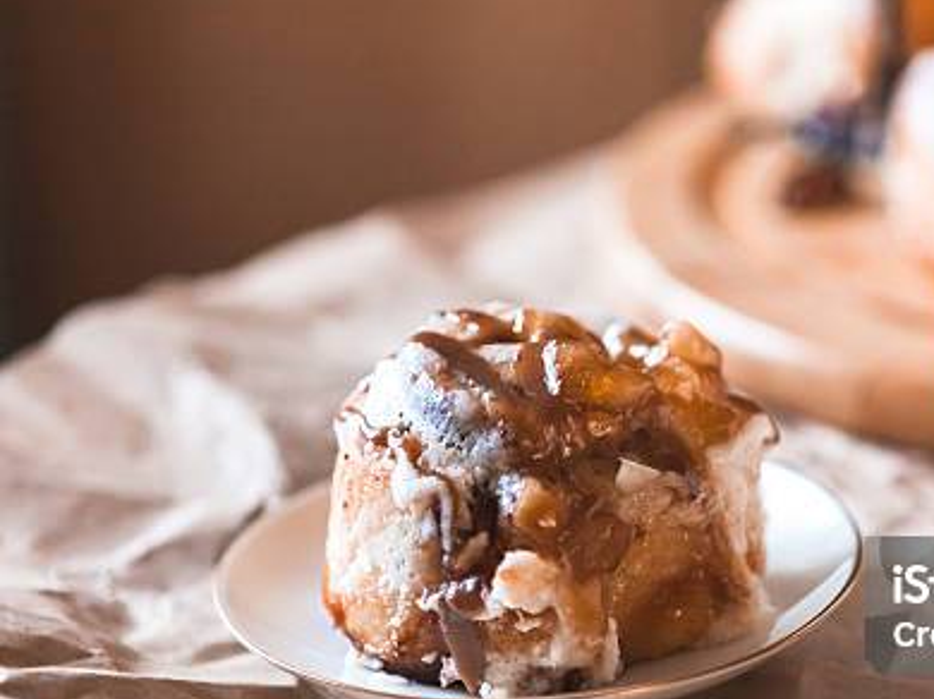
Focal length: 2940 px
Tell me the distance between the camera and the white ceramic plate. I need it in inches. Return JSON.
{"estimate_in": 19.1}
